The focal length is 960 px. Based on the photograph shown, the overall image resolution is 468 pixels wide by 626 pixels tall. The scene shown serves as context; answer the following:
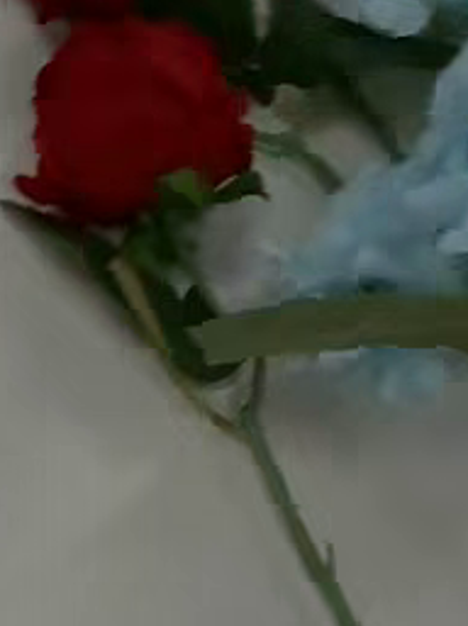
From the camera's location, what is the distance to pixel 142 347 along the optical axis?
1.134 ft

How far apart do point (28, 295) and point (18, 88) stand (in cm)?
9.2

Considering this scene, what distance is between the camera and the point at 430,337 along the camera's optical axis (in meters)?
0.319

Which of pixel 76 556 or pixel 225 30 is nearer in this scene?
pixel 76 556

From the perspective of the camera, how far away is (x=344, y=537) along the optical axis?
1.128ft

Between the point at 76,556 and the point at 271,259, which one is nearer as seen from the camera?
the point at 76,556

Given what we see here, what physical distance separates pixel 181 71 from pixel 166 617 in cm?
18.0

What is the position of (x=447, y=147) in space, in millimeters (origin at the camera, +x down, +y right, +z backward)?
(-55, 72, -339)

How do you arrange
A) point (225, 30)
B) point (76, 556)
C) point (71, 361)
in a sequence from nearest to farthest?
point (76, 556), point (71, 361), point (225, 30)

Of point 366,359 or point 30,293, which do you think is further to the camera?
point 366,359

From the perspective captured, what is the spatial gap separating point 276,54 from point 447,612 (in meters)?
0.227

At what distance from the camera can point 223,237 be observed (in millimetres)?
386

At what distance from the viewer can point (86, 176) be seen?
32.6 cm

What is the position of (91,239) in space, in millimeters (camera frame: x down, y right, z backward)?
(-26, -52, -348)

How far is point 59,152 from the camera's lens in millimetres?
325

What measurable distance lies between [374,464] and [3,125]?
190 millimetres

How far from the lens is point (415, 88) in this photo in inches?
18.86

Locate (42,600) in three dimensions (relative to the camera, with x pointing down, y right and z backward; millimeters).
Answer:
(89, -59, -285)

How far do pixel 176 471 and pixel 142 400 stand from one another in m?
0.028

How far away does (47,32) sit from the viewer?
1.304ft

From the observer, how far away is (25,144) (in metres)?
0.367

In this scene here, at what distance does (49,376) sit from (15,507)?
49 mm

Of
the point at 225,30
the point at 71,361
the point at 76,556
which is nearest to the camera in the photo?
the point at 76,556
